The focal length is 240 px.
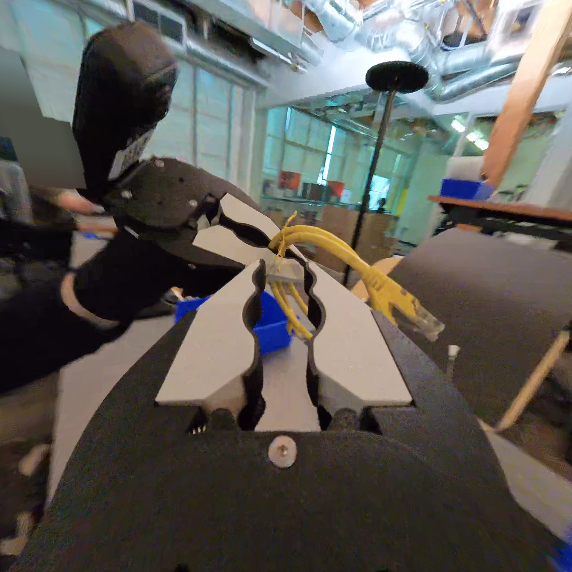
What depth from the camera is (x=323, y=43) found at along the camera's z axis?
3.33 m

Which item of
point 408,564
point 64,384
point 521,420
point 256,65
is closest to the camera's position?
point 408,564

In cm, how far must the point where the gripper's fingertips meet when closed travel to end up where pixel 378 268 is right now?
49.2

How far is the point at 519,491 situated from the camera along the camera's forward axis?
427 millimetres

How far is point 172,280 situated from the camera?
206 mm

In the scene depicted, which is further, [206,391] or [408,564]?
[206,391]

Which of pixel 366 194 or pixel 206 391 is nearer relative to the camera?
pixel 206 391

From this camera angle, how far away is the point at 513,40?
6.757ft

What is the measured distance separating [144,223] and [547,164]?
4.20 meters

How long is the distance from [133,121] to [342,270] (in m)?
3.73

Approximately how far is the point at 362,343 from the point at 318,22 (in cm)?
495.0

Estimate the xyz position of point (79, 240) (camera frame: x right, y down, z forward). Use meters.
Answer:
(-1.182, -0.259, 1.377)

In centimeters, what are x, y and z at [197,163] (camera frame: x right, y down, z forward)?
(-180.1, -250.6, 489.3)

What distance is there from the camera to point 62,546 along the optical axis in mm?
39

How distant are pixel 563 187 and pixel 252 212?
460.9 cm

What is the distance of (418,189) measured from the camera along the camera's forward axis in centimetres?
441.9

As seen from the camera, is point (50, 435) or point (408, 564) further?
point (50, 435)

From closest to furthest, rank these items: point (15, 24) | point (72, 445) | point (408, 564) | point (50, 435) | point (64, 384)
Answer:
point (408, 564) → point (72, 445) → point (50, 435) → point (64, 384) → point (15, 24)

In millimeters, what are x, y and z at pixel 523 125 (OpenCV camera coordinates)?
(1953, -1320, 1975)

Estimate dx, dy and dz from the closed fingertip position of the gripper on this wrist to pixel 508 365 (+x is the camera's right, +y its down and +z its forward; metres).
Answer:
(0.340, 0.137, 0.215)

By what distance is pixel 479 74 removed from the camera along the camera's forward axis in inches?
105.50

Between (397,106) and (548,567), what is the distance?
499.8 centimetres

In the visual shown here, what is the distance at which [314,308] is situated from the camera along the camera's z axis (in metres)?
0.10

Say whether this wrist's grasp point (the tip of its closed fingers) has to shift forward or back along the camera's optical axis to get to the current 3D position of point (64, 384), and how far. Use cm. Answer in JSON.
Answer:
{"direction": "forward", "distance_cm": 34.4}

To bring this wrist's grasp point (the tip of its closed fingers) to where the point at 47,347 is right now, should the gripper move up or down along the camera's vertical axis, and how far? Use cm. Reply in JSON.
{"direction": "down", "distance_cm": 7.8}

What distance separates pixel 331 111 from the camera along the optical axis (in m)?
4.98

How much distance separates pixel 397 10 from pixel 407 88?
1544 mm
